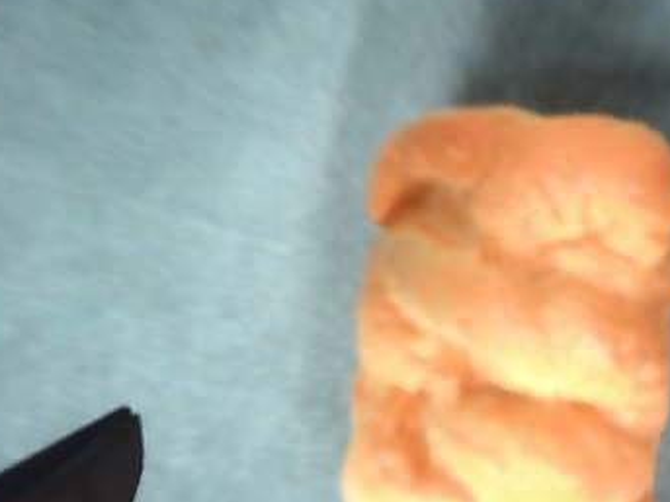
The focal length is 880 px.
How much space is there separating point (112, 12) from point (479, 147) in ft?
0.292

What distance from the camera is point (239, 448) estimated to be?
7.79 inches

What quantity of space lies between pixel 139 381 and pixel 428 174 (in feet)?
0.299

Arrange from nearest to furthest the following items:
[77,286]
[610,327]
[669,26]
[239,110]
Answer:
1. [610,327]
2. [669,26]
3. [239,110]
4. [77,286]

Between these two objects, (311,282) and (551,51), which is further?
(311,282)

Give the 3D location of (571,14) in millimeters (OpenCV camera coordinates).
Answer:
(43, -44, 158)

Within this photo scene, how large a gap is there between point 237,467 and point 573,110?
106 mm

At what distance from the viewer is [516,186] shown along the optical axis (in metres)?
0.135

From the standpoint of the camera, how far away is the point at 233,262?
189mm

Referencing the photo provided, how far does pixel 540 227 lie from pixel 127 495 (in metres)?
0.070

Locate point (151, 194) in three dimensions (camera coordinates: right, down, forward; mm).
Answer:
(-38, -12, 192)

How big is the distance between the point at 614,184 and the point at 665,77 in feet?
0.123

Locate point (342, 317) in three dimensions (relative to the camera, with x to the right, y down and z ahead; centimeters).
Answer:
(0.2, 1.4, 18.4)

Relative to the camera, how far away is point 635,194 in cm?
12.9

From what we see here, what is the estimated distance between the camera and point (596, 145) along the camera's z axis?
0.433 ft

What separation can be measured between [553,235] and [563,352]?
0.060 feet

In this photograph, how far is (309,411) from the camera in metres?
0.191

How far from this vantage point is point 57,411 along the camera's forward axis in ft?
0.690

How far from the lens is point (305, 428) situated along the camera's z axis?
19.2 centimetres

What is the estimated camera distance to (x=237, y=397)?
0.195 m

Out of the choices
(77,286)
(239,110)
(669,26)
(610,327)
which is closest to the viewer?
(610,327)

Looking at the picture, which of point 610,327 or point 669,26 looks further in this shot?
point 669,26

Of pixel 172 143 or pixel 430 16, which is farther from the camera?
pixel 172 143
